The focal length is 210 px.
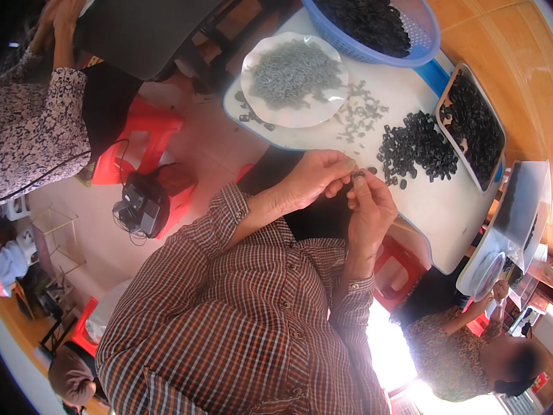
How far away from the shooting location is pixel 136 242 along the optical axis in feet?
2.35

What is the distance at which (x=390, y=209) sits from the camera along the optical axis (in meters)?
0.30

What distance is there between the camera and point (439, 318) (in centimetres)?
60.7

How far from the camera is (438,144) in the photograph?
0.37m

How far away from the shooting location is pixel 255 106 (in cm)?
33.5

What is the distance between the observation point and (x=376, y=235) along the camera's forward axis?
11.71 inches

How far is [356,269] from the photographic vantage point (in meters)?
0.34

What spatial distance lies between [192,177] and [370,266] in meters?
0.96

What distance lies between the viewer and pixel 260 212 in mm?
333

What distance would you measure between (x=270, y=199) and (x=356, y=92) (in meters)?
0.27

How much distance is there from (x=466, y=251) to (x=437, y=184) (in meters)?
0.33

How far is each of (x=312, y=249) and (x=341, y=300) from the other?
0.12 m

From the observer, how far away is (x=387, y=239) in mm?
1111

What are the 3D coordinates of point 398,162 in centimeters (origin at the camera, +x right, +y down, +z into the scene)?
(25.7, -9.6, 39.1)

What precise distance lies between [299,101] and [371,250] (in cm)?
28.4

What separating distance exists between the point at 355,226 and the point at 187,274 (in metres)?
0.27

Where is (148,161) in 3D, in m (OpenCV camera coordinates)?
(-0.578, -0.202, 0.814)

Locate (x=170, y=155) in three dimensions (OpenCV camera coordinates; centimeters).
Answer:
(-56.3, -27.0, 100.3)
